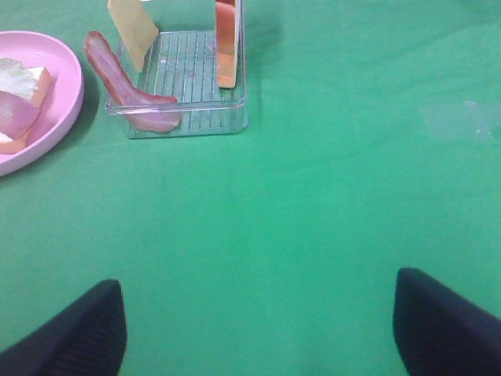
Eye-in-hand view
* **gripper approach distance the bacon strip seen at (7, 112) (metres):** 0.322
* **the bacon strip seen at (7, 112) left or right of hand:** left
